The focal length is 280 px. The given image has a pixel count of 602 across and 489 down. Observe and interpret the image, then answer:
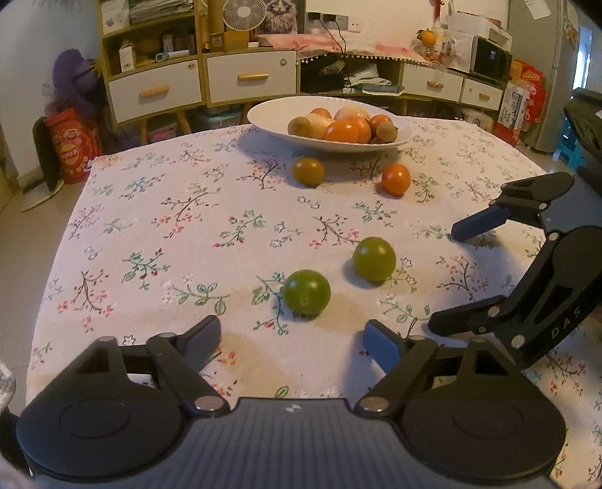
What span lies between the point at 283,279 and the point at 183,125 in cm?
109.5

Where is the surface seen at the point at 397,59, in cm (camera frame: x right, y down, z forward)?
(49.4, -93.3, 100.5)

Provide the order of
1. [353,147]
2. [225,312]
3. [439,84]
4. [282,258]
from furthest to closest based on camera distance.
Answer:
[439,84]
[353,147]
[282,258]
[225,312]

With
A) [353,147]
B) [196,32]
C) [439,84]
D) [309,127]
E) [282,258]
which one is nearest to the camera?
[282,258]

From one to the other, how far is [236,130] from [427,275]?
0.330m

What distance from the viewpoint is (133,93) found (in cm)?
80.4

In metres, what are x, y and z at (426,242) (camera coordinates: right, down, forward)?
(0.113, -0.013, 0.217)

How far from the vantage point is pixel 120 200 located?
0.250 metres

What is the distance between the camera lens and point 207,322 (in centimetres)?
13.6

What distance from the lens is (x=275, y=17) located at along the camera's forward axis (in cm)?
94.4

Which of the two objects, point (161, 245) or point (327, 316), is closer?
point (327, 316)

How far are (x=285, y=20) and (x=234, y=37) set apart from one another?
367 mm

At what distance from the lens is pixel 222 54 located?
82.9cm

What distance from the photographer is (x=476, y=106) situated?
1.292 m

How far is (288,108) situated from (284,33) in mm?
1063

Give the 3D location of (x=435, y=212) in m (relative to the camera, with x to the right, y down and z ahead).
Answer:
(0.140, -0.044, 0.248)

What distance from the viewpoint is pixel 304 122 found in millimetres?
282

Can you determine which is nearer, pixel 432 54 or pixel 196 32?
pixel 196 32

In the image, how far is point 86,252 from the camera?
19.6 centimetres

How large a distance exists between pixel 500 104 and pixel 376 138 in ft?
6.230

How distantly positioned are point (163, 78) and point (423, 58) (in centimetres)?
122.0

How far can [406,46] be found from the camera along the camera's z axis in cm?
119.9

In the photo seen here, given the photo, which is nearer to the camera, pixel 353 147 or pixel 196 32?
pixel 353 147
